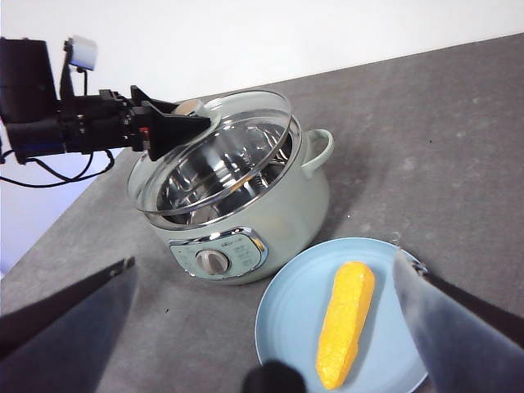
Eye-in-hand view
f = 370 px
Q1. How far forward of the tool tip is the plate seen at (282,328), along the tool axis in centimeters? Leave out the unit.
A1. 22.7

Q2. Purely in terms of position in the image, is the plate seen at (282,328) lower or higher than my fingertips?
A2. lower

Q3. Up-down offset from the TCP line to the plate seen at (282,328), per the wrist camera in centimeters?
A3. 22.6 down

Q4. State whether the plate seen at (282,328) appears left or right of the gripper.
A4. right

